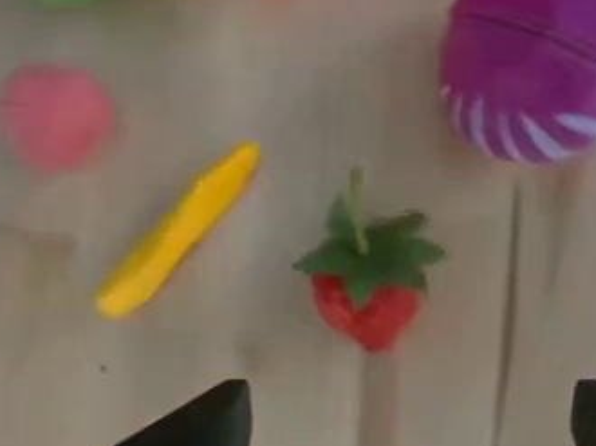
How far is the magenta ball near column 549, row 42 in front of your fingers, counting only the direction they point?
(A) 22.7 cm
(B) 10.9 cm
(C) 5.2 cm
(C)
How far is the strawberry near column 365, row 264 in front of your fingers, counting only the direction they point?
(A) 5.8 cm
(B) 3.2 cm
(A)
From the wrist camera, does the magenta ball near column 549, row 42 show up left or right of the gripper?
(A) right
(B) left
(A)
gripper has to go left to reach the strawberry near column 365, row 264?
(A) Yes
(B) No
(A)
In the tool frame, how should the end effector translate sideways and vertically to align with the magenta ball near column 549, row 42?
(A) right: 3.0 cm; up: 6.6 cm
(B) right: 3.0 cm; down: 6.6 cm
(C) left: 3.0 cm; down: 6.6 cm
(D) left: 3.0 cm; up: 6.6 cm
(A)
